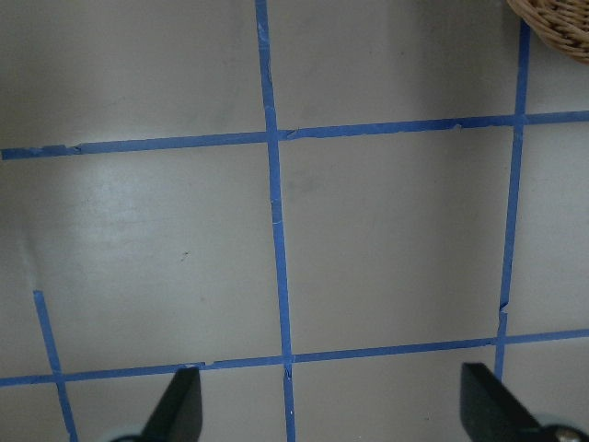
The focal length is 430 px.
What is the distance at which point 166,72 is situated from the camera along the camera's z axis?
1.237 ft

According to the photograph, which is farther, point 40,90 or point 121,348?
point 121,348

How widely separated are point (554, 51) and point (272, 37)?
0.845ft

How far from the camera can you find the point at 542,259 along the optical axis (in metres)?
0.45

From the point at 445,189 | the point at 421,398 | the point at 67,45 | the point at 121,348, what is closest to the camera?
the point at 67,45

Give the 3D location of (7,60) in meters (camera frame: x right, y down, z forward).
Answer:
(-0.250, -0.139, 0.368)

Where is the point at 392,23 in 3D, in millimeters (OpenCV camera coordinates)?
(84, -174, 376)

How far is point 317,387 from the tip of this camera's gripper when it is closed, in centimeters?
34.0

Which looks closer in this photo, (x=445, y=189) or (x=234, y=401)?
(x=445, y=189)

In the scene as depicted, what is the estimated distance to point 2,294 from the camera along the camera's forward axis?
42.6 centimetres

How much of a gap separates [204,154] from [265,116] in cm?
6.6

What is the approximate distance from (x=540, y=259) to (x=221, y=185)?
33.8 cm

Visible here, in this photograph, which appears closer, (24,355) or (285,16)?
(285,16)

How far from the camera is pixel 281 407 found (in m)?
0.48

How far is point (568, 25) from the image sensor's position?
12.28 inches

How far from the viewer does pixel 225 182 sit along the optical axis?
407 mm

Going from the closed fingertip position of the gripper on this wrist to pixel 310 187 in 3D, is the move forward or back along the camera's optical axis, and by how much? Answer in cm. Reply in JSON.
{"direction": "forward", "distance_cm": 25.3}

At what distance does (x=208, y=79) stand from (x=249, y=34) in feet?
0.17

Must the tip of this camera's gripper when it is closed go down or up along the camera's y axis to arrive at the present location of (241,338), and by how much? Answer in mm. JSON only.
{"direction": "down", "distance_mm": 67}

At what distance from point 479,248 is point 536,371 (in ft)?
0.57

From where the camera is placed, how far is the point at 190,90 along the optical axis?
38.2 centimetres

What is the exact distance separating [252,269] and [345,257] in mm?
95

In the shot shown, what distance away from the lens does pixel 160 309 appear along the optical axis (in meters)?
0.44

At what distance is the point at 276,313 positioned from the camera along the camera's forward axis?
448 millimetres

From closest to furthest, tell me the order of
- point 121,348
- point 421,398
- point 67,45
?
point 67,45
point 121,348
point 421,398

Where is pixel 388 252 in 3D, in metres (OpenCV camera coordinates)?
(0.094, 0.032, 0.436)

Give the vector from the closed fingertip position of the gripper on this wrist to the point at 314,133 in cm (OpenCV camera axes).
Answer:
(0.5, -13.9, 23.9)
